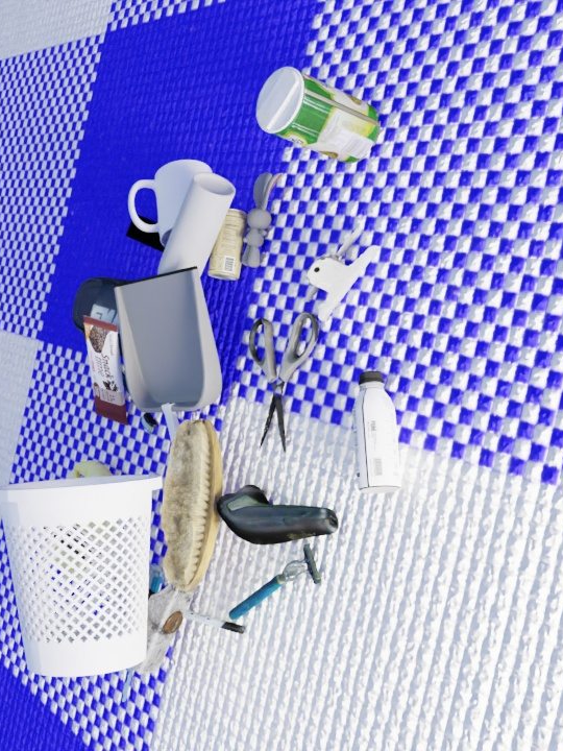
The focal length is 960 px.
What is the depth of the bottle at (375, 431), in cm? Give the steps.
Opposite edges: (374, 370), (380, 491)
Actual span across the line of sight ~ 11.6 cm
Apparent span = sqrt((380 - 374)**2 + (491 - 370)**2) = 121 px
Depth = focal length * actual span / apparent span = 960 * 11.6 / 121 = 92.0 cm
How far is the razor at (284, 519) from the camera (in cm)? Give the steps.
Opposite edges: (219, 497), (333, 532)
Actual span across the line of sight ~ 12.6 cm
Apparent span = sqrt((333 - 219)**2 + (532 - 497)**2) = 119 px
Depth = focal length * actual span / apparent span = 960 * 12.6 / 119 = 101.6 cm
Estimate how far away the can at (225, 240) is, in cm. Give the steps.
Opposite edges: (238, 209), (221, 279)
Actual span across the line of sight ~ 8.7 cm
Apparent span = sqrt((238 - 221)**2 + (279 - 209)**2) = 72 px
Depth = focal length * actual span / apparent span = 960 * 8.7 / 72 = 116.0 cm
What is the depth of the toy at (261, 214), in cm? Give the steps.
Opposite edges: (268, 172), (249, 267)
Actual span across the line of sight ~ 11.3 cm
Apparent span = sqrt((268 - 249)**2 + (267 - 172)**2) = 97 px
Depth = focal length * actual span / apparent span = 960 * 11.3 / 97 = 111.8 cm
